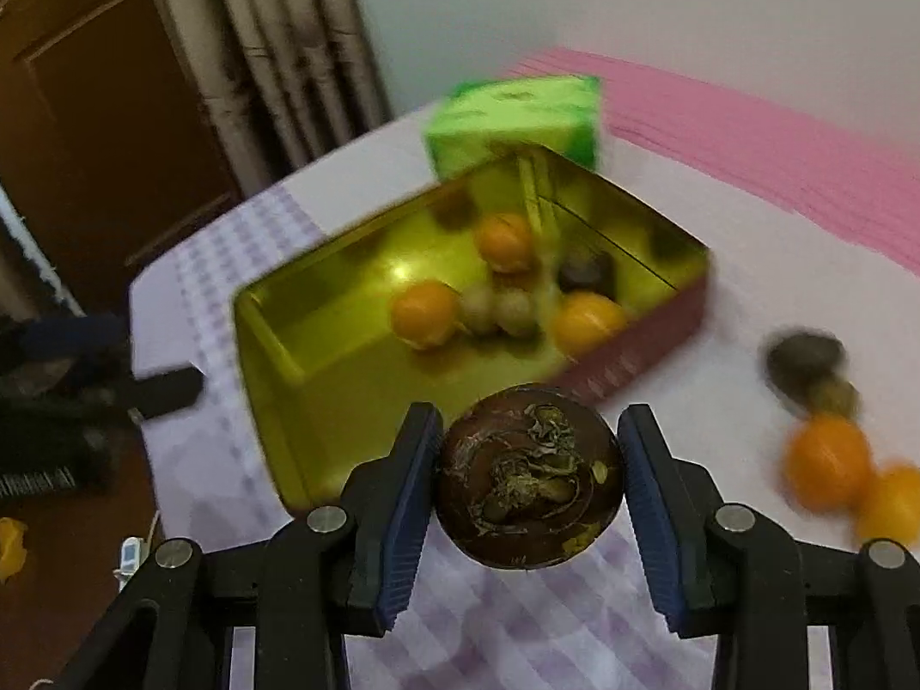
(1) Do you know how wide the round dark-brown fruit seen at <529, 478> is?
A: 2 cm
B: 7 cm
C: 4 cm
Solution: C
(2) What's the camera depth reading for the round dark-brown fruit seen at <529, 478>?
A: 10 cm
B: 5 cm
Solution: A
